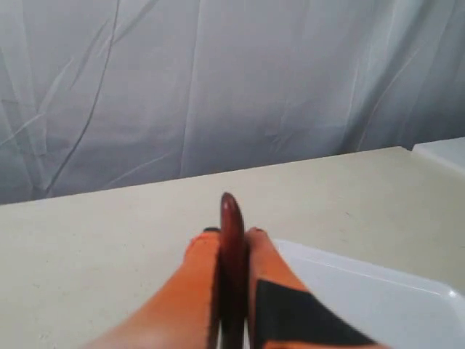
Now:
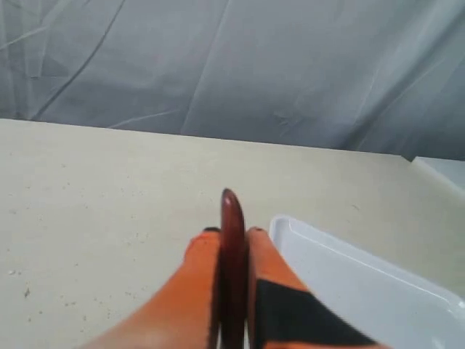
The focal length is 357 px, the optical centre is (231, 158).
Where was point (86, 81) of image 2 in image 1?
[87, 147]
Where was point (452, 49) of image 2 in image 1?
[429, 34]
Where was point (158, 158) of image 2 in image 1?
[157, 206]
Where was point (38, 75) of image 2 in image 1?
[45, 152]
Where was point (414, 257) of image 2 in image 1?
[408, 252]
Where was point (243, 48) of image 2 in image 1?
[221, 85]
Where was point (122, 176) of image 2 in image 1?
[125, 232]
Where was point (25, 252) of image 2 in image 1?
[49, 320]
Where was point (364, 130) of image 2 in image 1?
[359, 128]
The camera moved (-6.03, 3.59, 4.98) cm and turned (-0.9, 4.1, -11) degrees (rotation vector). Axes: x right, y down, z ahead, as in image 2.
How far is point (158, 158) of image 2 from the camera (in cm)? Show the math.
Same point in image 1: (157, 206)
Lens distortion: small
With the camera's turn undone = (157, 206) rotated by (0.9, -4.1, 11) degrees = (123, 183)
Parallax in x = 123 - 158 = -35 px
Pixels from centre = 123 - 231 = -108 px
Depth = (focal length · move right - pixels from centre · move ahead) / parallax = (357 · (-6.03) - (-108) · 4.98) / (-35) = (-2152.71 - (-537.84)) / (-35) = -1614.87 / (-35) = 46.1 cm
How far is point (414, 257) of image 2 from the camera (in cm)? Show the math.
Same point in image 1: (408, 252)
Lens distortion: small
With the camera's turn undone = (408, 252) rotated by (0.9, -4.1, 11) degrees = (357, 272)
Parallax in x = 357 - 414 = -57 px
Pixels from centre = 357 - 231 = 126 px
Depth = (focal length · move right - pixels from centre · move ahead) / parallax = (357 · (-6.03) - 126 · 4.98) / (-57) = (-2152.71 - 627.48) / (-57) = -2780.19 / (-57) = 48.8 cm
